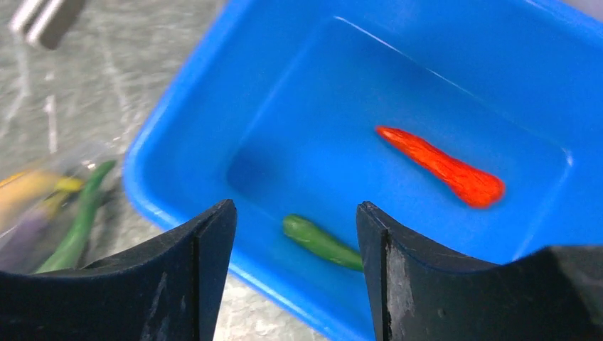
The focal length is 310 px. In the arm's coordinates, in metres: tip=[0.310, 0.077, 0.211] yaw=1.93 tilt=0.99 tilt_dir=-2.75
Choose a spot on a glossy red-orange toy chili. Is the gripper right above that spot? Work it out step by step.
Glossy red-orange toy chili: at (476, 186)
Where the gripper would land: (312, 206)
Offset right in the image ≈ 0.165 m
Offset up in the image ≈ 0.020 m
Image right, in the arm's axes = (cos(yaw), sin(yaw)) = (cos(1.93), sin(1.93)) = (-0.352, 0.936)
Image up, in the arm's axes = (-sin(yaw), cos(yaw)) = (-0.936, -0.352)
Move = offset right × image right + offset up × image up = 0.165 × (-0.352, 0.936) + 0.020 × (-0.936, -0.352) = (-0.077, 0.147) m
Goal = tip + move = (0.310, 0.077) + (-0.077, 0.147) = (0.233, 0.224) m
Length of the move = √((-0.077)² + 0.147²) = 0.166 m
Lined up (within 0.02 m)? 0.166 ≥ 0.02, so no
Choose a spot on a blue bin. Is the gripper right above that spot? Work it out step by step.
Blue bin: at (473, 72)
Where the gripper would land: (312, 206)
Offset right in the image ≈ 0.174 m
Offset up in the image ≈ 0.142 m
Image right, in the arm's axes = (cos(yaw), sin(yaw)) = (cos(1.93), sin(1.93)) = (-0.352, 0.936)
Image up, in the arm's axes = (-sin(yaw), cos(yaw)) = (-0.936, -0.352)
Move = offset right × image right + offset up × image up = 0.174 × (-0.352, 0.936) + 0.142 × (-0.936, -0.352) = (-0.194, 0.113) m
Goal = tip + move = (0.310, 0.077) + (-0.194, 0.113) = (0.116, 0.190) m
Length of the move = √((-0.194)² + 0.113²) = 0.225 m
Lined up (within 0.02 m)? 0.225 ≥ 0.02, so no
